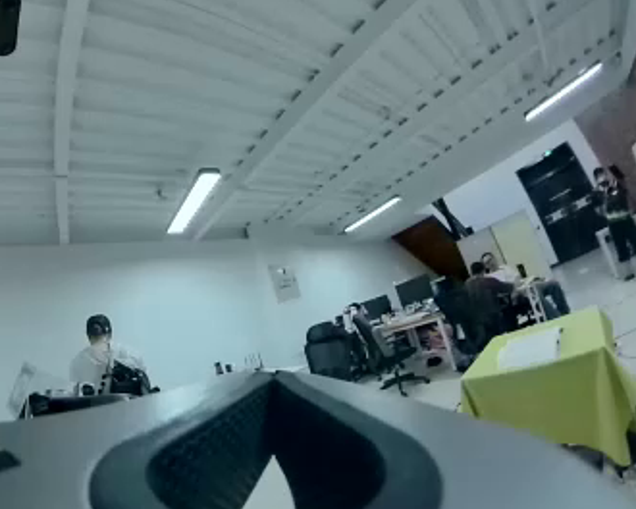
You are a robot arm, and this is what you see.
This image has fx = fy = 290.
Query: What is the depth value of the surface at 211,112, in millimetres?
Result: About 2099 mm from the camera.
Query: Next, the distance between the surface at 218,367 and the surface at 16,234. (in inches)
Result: I'd say 117.8 in.
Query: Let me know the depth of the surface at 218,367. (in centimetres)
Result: About 343.1 cm from the camera.
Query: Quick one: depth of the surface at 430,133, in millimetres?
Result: Maybe 3756 mm.
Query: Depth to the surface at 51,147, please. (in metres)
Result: It's 1.657 m away.
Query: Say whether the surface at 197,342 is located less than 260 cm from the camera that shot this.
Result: no
